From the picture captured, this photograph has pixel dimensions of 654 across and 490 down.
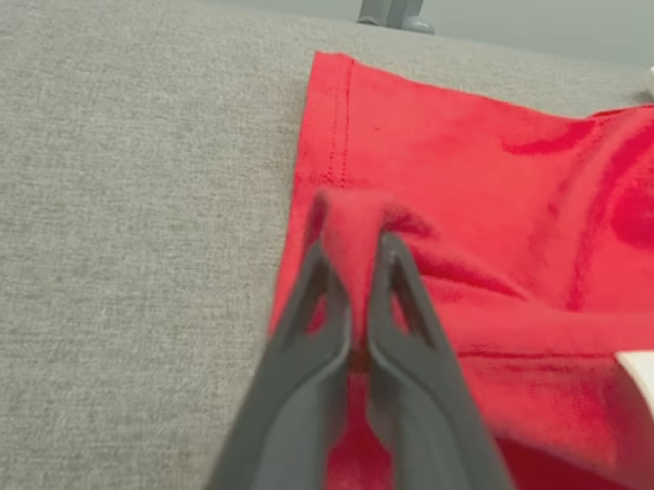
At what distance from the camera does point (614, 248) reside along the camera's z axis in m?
0.234

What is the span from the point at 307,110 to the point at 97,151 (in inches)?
3.09

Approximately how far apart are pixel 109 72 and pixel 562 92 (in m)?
0.231

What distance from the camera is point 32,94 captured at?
0.240m

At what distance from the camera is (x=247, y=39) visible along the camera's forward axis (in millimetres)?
313

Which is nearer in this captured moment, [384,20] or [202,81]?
[202,81]

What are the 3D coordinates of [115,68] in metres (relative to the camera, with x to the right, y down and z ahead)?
(-0.088, -0.075, 0.267)

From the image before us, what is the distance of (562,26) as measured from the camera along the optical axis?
716mm

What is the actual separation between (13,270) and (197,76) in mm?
128

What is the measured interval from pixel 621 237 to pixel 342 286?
0.184 metres

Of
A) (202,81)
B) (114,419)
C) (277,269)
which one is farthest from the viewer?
(202,81)

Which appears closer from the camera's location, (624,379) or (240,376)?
(624,379)

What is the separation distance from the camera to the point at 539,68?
1.179 ft

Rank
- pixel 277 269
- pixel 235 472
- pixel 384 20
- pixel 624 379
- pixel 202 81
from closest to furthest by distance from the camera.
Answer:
pixel 235 472, pixel 624 379, pixel 277 269, pixel 202 81, pixel 384 20

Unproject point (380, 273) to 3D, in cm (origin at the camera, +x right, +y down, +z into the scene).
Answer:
(0.8, 0.4, 9.2)

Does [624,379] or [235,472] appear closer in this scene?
[235,472]

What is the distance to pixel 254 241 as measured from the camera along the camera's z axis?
0.208m

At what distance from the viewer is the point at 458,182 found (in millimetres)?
241

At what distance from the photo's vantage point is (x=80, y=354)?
0.550 feet

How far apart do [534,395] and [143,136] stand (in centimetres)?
17.6

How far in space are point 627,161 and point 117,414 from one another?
0.699 feet

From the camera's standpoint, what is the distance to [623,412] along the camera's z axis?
0.356 ft

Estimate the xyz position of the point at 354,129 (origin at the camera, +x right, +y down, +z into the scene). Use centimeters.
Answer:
(1.1, -4.6, 24.6)
